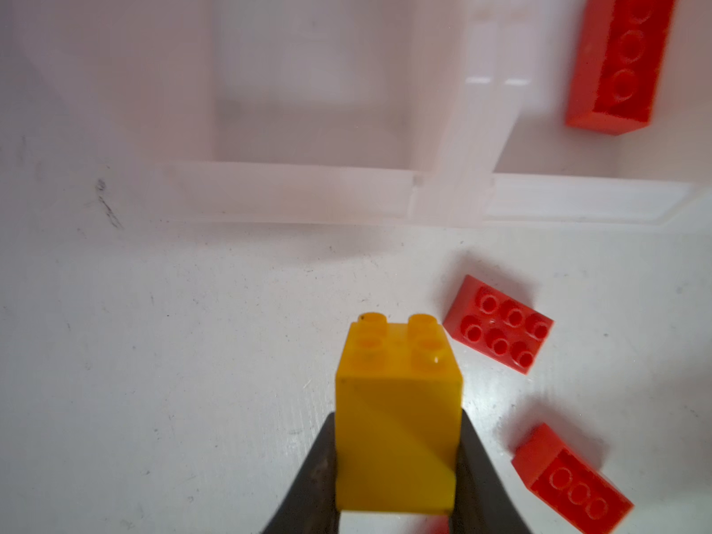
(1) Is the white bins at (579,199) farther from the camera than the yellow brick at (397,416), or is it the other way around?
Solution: the white bins
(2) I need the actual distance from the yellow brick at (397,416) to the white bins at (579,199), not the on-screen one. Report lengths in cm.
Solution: 11.3 cm
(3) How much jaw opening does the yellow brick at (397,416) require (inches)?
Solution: 1.2 in
